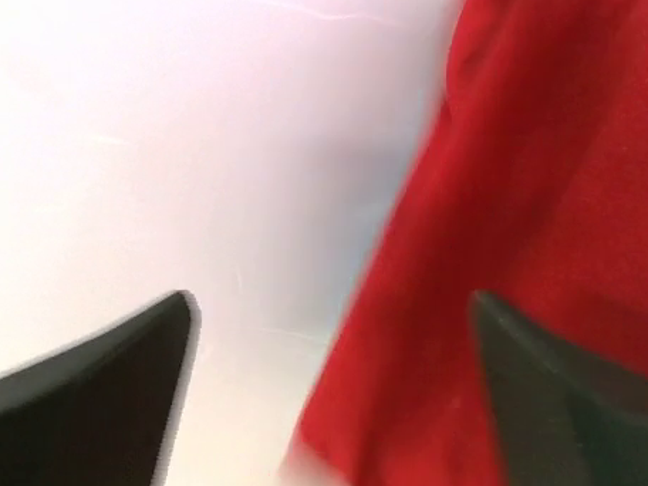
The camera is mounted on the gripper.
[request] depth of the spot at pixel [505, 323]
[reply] The spot at pixel [505, 323] appears at a camera distance of 13.1 cm.
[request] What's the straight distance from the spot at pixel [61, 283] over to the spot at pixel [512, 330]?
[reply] The vector from the spot at pixel [61, 283] to the spot at pixel [512, 330] has a length of 16.5 cm.
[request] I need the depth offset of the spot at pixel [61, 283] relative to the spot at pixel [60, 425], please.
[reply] The extra depth of the spot at pixel [61, 283] over the spot at pixel [60, 425] is 11.8 cm.
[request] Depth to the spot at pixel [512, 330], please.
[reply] The depth of the spot at pixel [512, 330] is 12.6 cm.
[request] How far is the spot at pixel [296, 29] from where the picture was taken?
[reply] Looking through the camera, the spot at pixel [296, 29] is about 20.8 cm away.
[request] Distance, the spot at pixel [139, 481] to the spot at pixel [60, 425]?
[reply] The spot at pixel [139, 481] and the spot at pixel [60, 425] sit about 4.2 cm from each other.
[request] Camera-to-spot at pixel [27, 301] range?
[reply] From the lens, the spot at pixel [27, 301] is about 20.9 cm away.
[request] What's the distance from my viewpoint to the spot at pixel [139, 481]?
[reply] The range from the camera to the spot at pixel [139, 481] is 12.8 cm.
